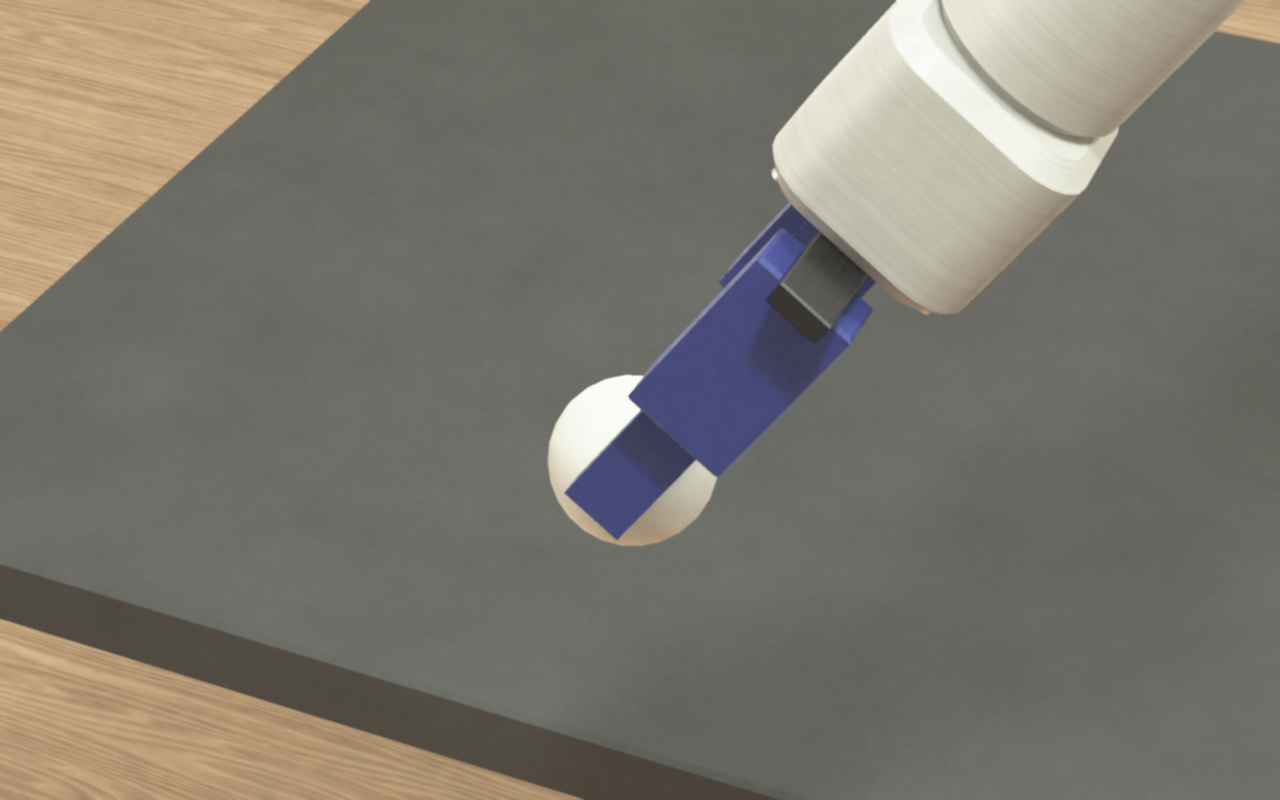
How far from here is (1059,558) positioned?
3.518 ft

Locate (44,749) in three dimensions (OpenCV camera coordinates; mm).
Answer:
(-386, 226, 2020)

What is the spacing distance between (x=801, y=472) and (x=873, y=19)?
34.0cm

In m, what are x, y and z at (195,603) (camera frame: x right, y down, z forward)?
(-0.151, 0.069, 1.060)

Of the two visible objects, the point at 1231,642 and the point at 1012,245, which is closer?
the point at 1012,245

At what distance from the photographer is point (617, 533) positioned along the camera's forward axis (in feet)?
2.311

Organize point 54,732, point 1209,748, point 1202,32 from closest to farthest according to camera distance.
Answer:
point 1202,32 < point 1209,748 < point 54,732

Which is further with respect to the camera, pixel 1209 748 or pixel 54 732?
pixel 54 732

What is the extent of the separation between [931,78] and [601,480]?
0.127 m

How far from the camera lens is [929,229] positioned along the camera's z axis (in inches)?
25.36

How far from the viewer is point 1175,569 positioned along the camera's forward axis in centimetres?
106.6

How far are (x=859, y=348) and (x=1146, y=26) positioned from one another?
1.845 ft

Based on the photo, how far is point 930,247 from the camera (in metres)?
0.646

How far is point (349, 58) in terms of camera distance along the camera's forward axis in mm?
1368

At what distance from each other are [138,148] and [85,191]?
7.7cm

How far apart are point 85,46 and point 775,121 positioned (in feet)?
5.195

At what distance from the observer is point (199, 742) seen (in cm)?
202.3

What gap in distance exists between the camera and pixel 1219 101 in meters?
1.325

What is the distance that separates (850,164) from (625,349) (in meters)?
0.539

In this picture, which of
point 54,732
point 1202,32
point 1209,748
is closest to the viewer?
point 1202,32

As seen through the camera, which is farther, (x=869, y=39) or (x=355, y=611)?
(x=355, y=611)

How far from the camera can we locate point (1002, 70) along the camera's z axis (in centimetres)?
63.0

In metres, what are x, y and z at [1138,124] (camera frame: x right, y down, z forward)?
(0.209, -0.116, 1.310)
